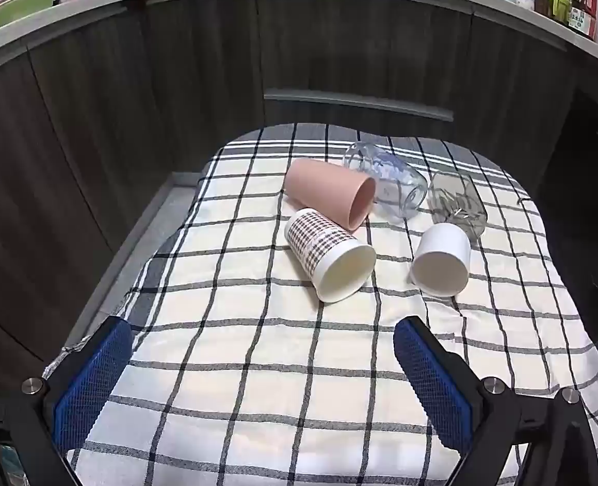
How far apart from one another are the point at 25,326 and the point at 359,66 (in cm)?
108.0

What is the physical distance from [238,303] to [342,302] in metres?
0.111

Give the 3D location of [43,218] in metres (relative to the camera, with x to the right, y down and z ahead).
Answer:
(-0.566, -0.050, 0.536)

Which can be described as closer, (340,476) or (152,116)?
(340,476)

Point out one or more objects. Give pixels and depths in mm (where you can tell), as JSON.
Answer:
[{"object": "grey square glass", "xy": [457, 200]}, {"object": "pink cup", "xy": [328, 193], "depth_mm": 377}, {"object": "plain white cup", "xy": [442, 260], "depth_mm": 308}, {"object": "checked cloth", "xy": [266, 368], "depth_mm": 280}, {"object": "houndstooth-patterned paper cup", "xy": [326, 252], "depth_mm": 302}]

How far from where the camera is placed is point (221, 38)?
0.748 meters

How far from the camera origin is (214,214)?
420 mm

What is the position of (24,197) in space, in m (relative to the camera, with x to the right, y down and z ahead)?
(-0.566, -0.089, 0.469)

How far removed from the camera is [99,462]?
0.606ft

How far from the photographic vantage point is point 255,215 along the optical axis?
42.2 cm

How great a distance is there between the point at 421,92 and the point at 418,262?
0.691 meters

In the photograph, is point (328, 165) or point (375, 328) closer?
point (375, 328)

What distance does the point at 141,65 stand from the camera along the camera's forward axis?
781 millimetres

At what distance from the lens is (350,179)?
368mm

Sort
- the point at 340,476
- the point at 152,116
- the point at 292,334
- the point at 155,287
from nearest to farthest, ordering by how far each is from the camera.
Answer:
the point at 340,476
the point at 292,334
the point at 155,287
the point at 152,116

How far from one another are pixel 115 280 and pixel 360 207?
0.795 meters

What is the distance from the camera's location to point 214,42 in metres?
0.758

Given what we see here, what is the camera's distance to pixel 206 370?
0.272m
